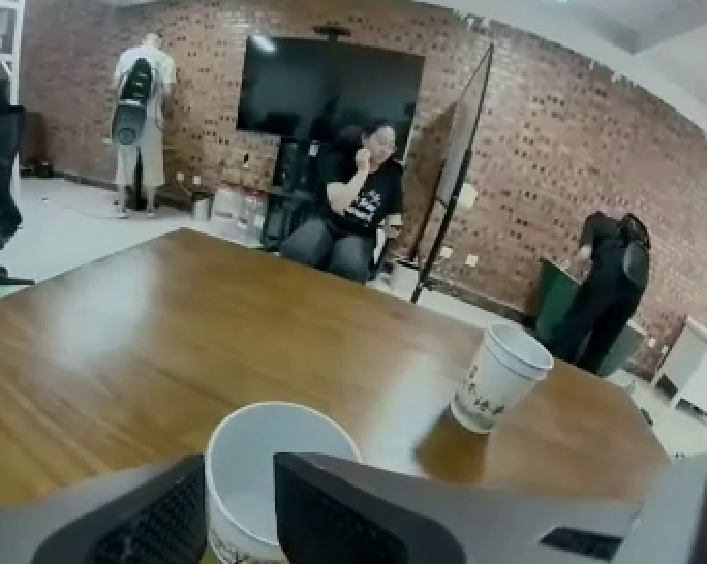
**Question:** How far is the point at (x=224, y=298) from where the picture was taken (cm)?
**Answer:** 39.1 cm

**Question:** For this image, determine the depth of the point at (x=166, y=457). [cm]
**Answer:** 17.2 cm

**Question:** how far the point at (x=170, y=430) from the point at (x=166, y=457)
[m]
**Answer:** 0.024 m

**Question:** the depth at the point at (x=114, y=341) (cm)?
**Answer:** 24.2 cm

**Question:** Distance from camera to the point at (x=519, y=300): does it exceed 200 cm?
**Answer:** yes

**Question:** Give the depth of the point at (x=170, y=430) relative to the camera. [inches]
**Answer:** 7.6 in

